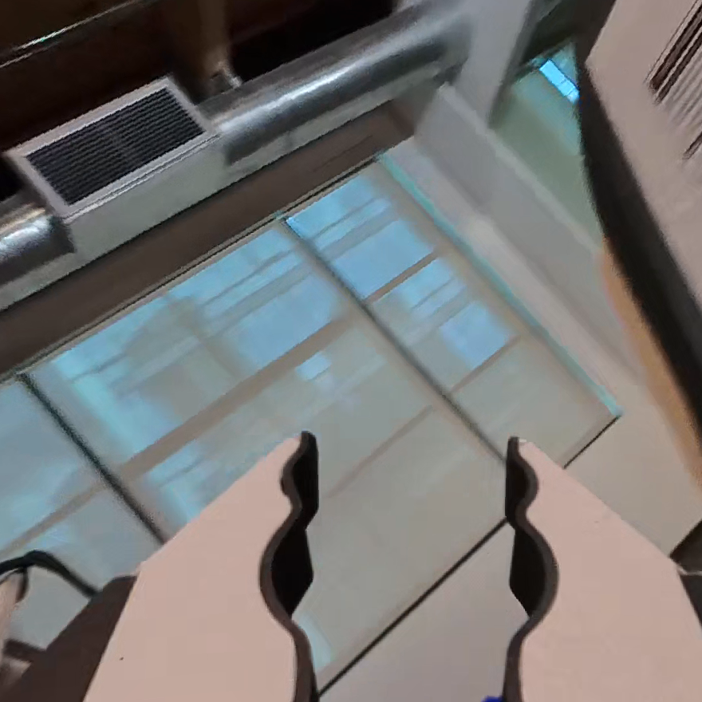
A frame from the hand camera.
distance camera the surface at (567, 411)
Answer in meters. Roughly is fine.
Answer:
about 3.4 m
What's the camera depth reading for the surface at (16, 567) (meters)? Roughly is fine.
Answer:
about 0.3 m
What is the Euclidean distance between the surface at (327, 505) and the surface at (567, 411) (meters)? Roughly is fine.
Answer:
about 1.4 m
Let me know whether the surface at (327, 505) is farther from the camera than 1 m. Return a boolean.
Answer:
true
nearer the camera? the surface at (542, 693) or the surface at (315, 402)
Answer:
the surface at (542, 693)
